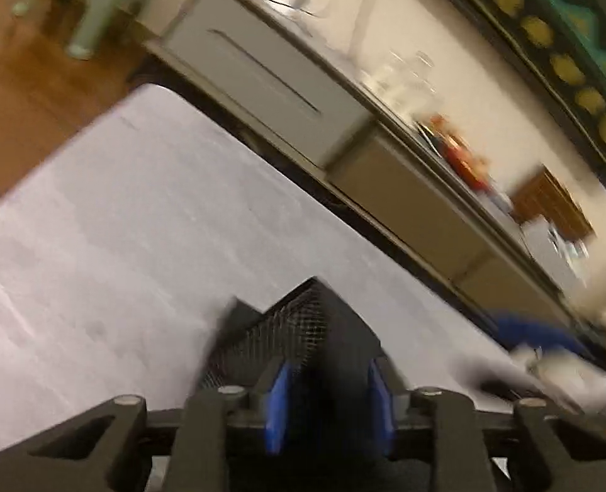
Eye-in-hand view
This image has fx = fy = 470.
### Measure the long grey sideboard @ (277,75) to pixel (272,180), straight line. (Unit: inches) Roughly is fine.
approximately 35 in

